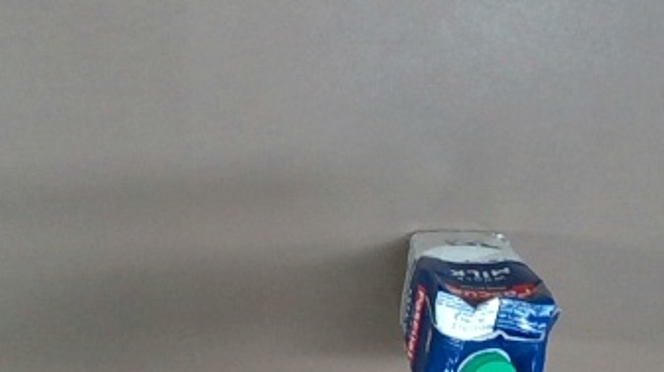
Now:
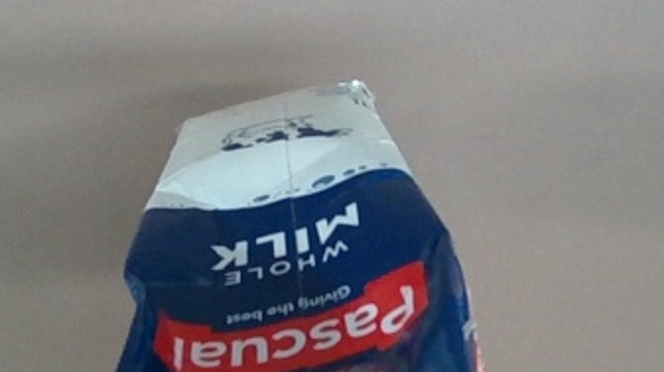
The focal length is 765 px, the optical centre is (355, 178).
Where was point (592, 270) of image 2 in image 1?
[605, 316]
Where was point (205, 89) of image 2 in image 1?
[280, 168]
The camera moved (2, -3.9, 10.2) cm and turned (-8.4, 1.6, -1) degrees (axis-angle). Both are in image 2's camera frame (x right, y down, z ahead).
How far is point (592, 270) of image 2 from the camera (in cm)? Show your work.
In image 1: (605, 316)
Lens distortion: small
Without the rotation = (605, 316) rotated by (8.4, -1.6, 1) degrees = (576, 206)
Parallax in y = 206 − 270 = -64 px
Pixels from centre = 206 − 178 = 28 px
Depth = (focal length × move down − pixels from centre × move ahead) ÷ parallax = (765 × (-3.9) − 28 × 10.2) ÷ (-64) = (-2983.5 − 285.6) ÷ (-64) = -3269.1 ÷ (-64) = 51.1 cm
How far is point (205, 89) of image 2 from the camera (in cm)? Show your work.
In image 1: (280, 168)
Lens distortion: small
Without the rotation = (280, 168) rotated by (8.4, -1.6, 1) degrees = (258, 53)
Parallax in x = 258 − 205 = 53 px
Pixels from centre = 258 − 355 = -97 px
Depth = (focal length × move right − pixels from centre × move ahead) ÷ parallax = (765 × 2 − (-97) × 10.2) ÷ 53 = (1530 − (-989.4)) ÷ 53 = 2519.4 ÷ 53 = 47.5 cm
